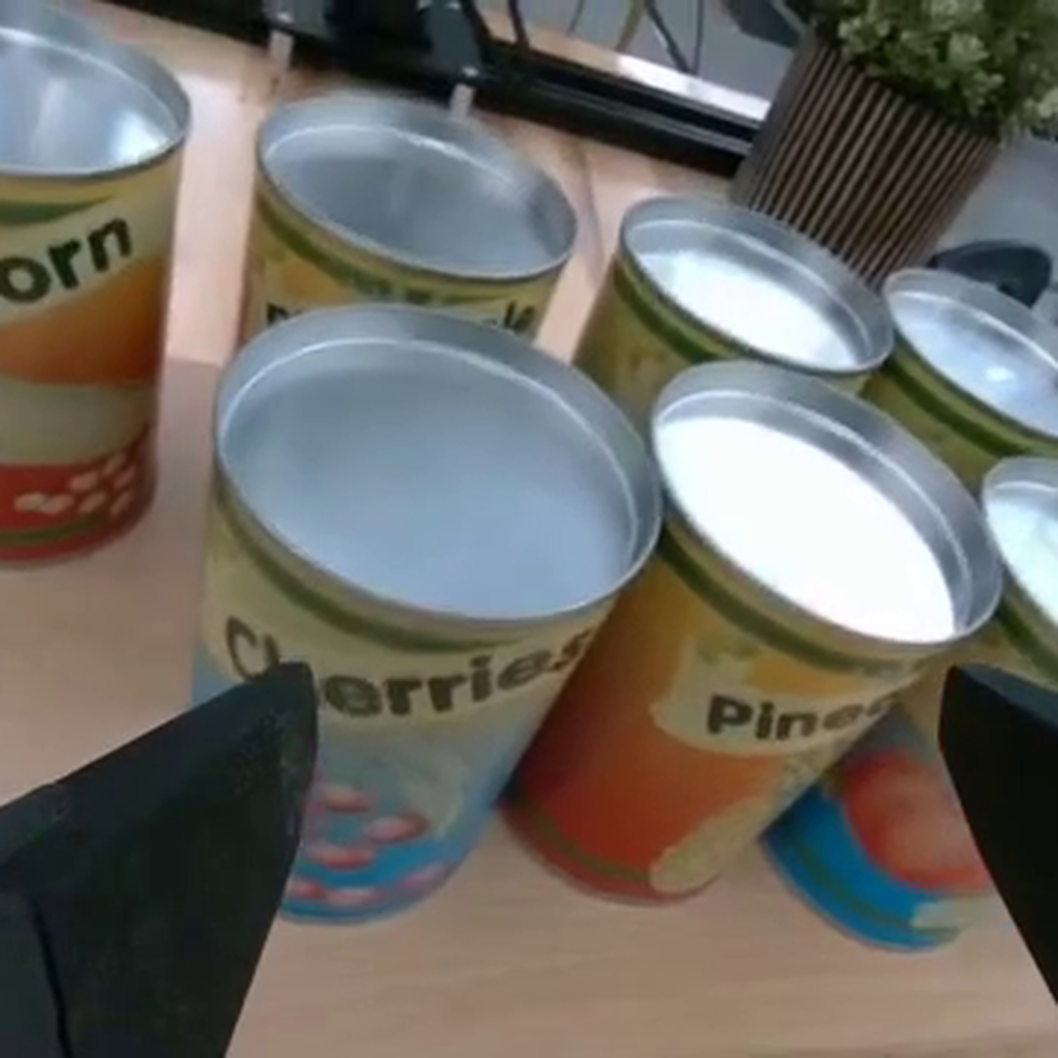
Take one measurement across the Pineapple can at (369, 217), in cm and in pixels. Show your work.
True size ≈ 6.5 cm
Opposite edges: (254, 217), (574, 217)
Size in the image = 574 - 254 = 320 px
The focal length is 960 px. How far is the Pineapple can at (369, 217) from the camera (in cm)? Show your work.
Depth = focal length * true size / size in the image = 960 * 6.5 / 320 = 19.5 cm
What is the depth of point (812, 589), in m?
0.148
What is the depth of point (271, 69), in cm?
52.1
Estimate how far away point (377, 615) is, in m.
0.121
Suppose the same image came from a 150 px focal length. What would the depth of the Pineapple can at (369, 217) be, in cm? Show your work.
Depth = focal length * true size / size in the image = 150 * 6.5 / 320 = 3.0 cm
